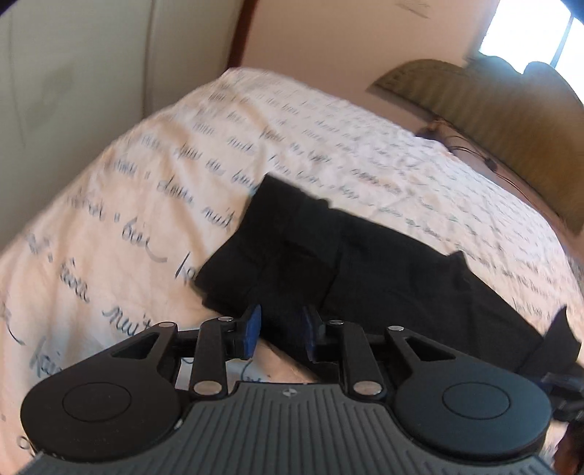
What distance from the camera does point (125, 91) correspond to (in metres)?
0.585

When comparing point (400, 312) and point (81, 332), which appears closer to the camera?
point (81, 332)

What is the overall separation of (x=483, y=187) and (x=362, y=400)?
83.5cm

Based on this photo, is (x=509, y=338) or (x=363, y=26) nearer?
(x=509, y=338)

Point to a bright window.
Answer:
[529,29]

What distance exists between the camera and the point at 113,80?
0.511 m

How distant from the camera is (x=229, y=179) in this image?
0.982 ft

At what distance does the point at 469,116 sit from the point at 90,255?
167.0 cm

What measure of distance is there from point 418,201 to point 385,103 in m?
1.140

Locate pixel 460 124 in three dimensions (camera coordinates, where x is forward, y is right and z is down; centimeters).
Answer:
(118.9, 94.5, -68.3)

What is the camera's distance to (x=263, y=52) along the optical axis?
3.992ft

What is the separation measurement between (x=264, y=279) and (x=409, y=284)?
161 millimetres

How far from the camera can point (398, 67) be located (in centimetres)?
110.2

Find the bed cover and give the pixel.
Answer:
(145, 219)

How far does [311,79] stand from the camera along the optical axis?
1289mm

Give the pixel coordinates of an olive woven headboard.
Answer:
[511,121]

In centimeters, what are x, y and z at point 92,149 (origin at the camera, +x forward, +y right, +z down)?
(56.3, -53.3, -26.7)

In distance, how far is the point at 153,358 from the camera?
2.72 inches

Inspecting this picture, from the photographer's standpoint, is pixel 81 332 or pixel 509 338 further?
pixel 509 338

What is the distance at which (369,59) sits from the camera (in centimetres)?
112.3
